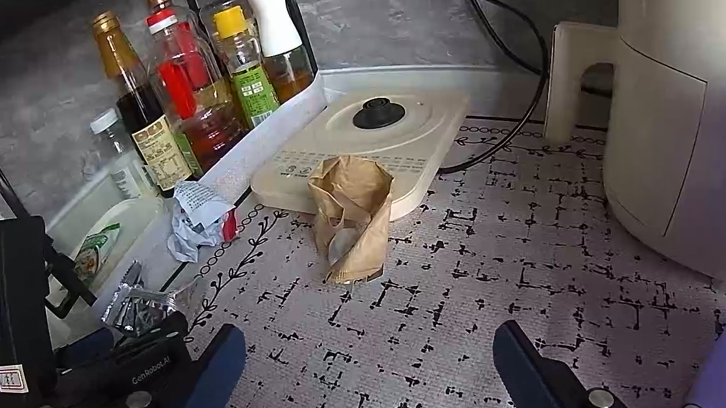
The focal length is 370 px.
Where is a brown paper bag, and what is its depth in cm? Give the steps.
Position in the image: (348, 189)
Opposite edges: (347, 155), (363, 279)
Size in pixels = sqrt((363 - 347)^2 + (279 - 155)^2) = 125 px
True size: about 8.2 cm
Depth = focal length * true size / size in pixels = 370 * 8.2 / 125 = 24.3 cm
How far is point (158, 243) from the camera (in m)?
0.31
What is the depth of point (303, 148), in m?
0.37
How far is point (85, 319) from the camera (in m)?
0.24
